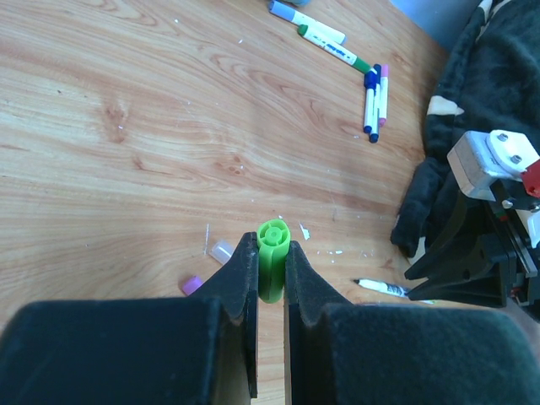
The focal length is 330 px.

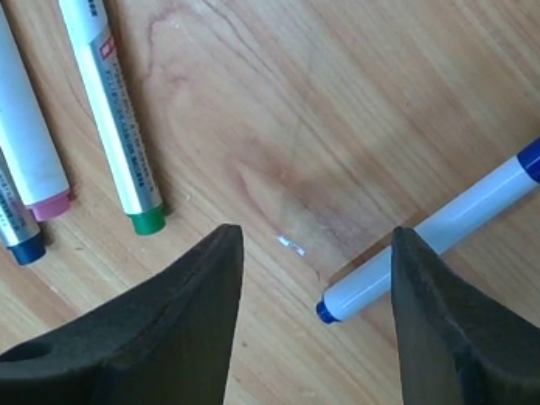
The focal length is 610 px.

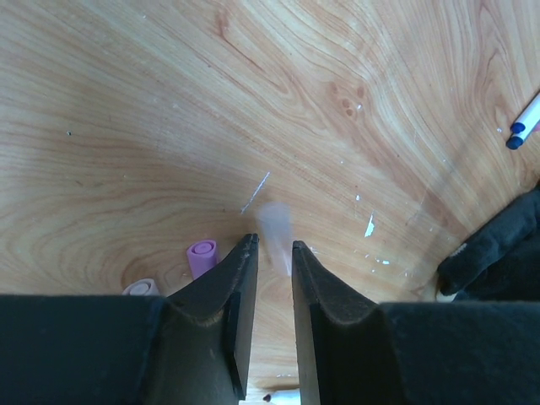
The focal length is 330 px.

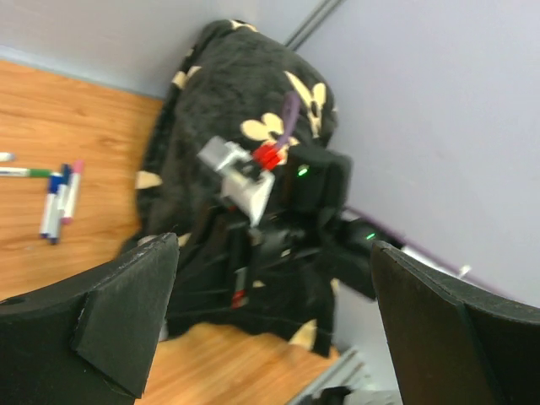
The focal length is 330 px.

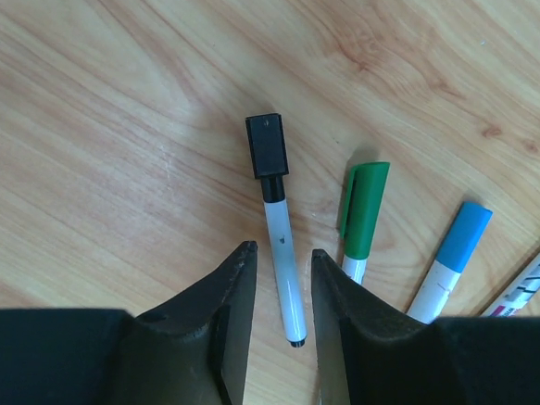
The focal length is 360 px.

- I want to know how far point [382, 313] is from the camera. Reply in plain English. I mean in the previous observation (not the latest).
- Its depth is about 5.2in.
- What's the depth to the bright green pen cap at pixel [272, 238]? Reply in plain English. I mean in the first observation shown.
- It's roughly 4.7in from the lens.
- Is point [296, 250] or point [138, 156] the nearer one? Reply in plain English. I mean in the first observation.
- Point [296, 250] is nearer.
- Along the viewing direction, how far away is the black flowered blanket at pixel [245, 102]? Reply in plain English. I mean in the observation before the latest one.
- About 23.1in from the camera.
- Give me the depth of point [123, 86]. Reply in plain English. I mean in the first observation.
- The camera is 8.8in from point [123, 86].
